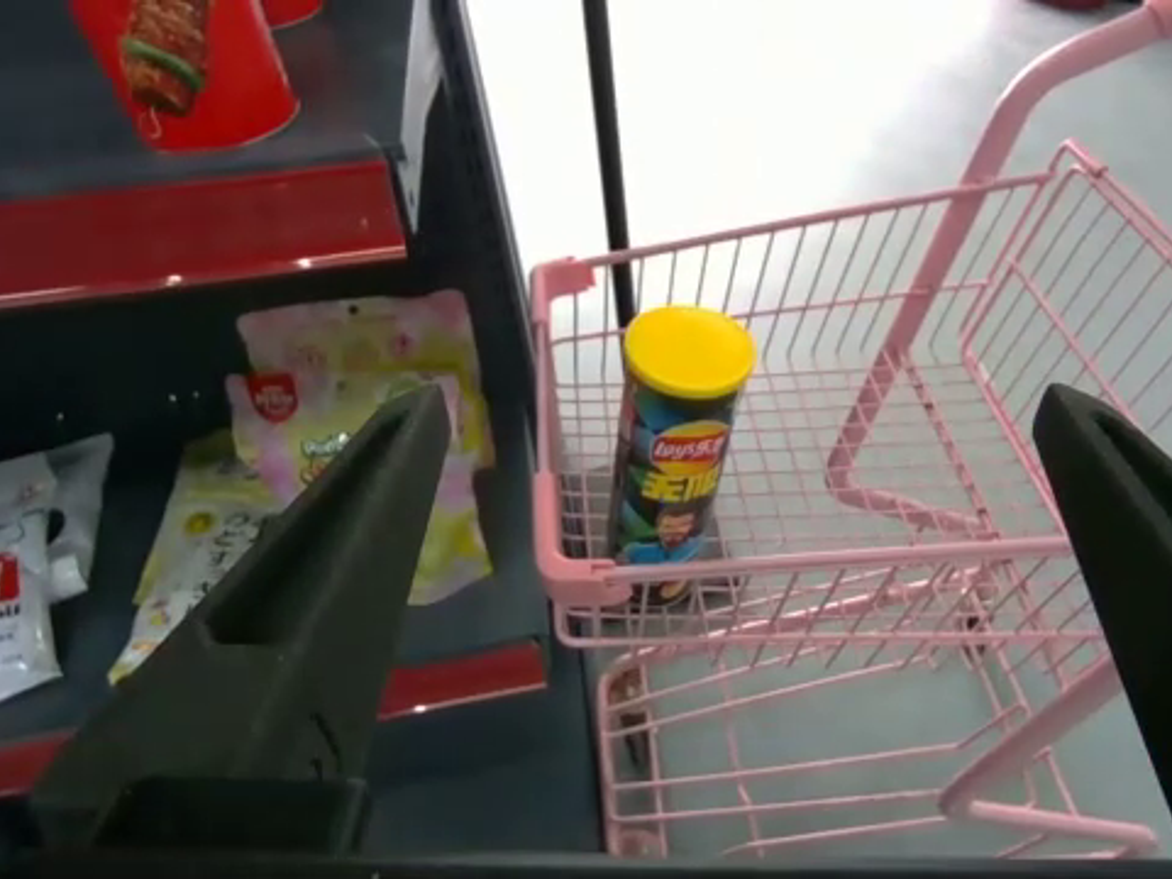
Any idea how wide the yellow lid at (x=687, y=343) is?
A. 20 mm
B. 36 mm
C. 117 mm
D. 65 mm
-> D
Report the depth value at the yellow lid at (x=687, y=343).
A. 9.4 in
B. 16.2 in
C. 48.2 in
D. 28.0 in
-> B
